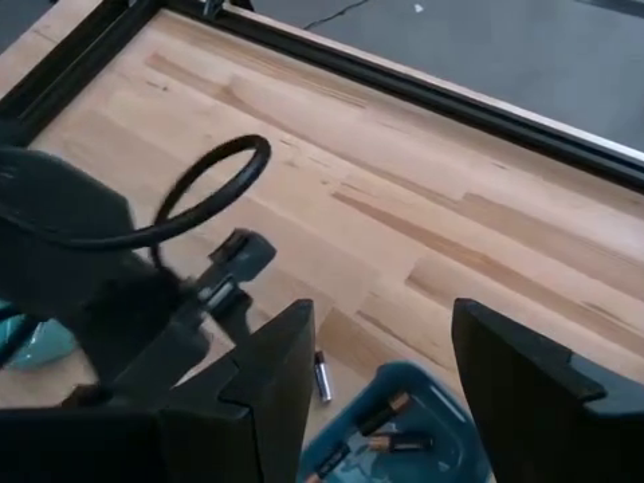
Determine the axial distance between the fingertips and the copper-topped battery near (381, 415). 18 centimeters forward.
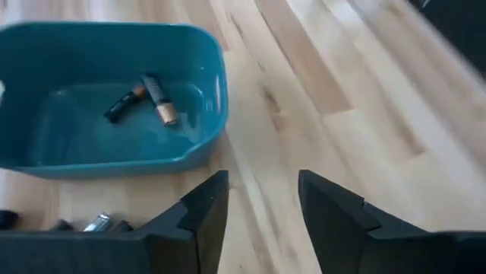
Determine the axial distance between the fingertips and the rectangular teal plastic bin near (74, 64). 12 centimeters forward.
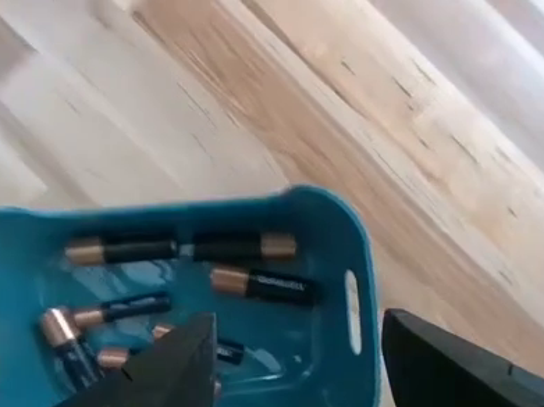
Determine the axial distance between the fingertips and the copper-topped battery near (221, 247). 11 centimeters forward.
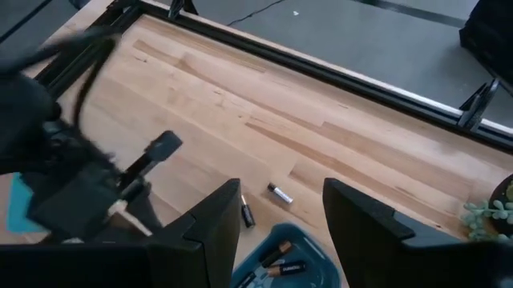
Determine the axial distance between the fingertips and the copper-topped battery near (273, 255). 18 centimeters forward.
